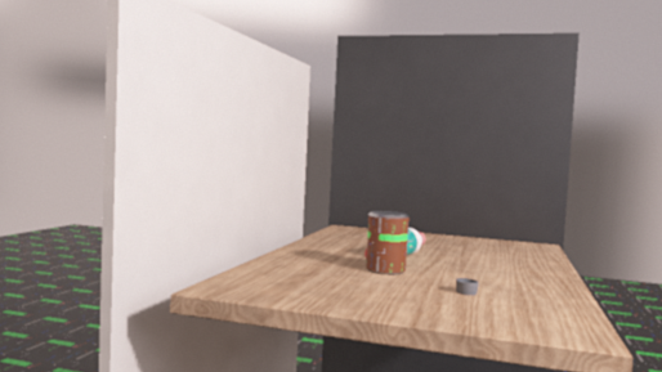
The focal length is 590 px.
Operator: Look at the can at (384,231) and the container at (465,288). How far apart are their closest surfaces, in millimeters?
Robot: 128 mm
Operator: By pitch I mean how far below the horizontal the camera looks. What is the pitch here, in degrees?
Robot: 4 deg
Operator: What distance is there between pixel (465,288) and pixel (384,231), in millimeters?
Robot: 186 mm
